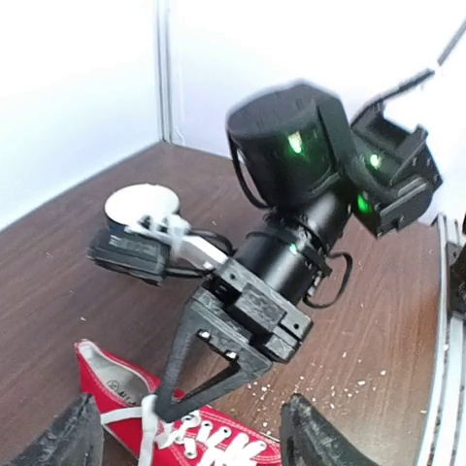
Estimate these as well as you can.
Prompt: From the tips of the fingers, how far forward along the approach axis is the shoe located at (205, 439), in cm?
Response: 8.1

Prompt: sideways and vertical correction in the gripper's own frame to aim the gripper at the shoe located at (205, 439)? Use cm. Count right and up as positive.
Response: [+1.3, -15.0]

